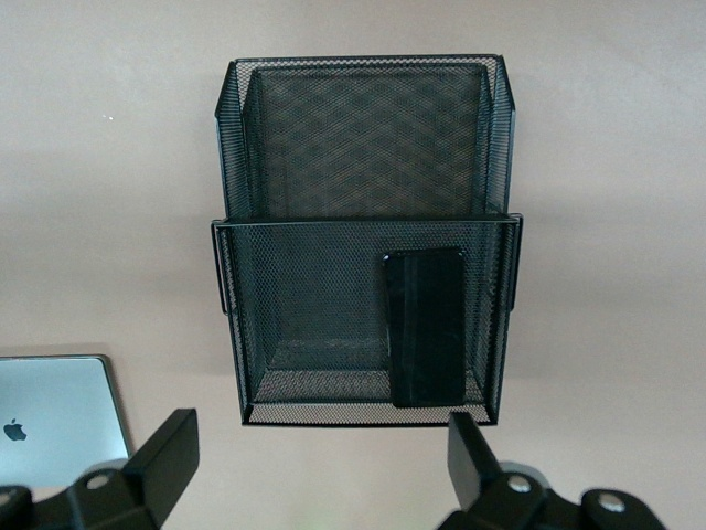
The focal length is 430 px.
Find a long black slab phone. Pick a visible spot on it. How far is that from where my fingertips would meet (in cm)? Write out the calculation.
Where the fingertips would meet: pixel (327, 422), depth ~ 16.4 cm
Long black slab phone: pixel (423, 327), depth ~ 38.7 cm
Ahead = object depth - fingertip depth = 38.7 - 16.4 = 22.3 cm
Right of the fingertips ~ 7.2 cm
Down from the fingertips ~ -0.5 cm
Total distance = sqrt(ahead**2 + right**2 + down**2) = sqrt(22.3**2 + 7.2**2 + (-0.5)**2) = 23.4 cm
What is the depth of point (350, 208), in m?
0.495
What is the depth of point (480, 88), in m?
0.450
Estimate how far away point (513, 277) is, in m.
0.365
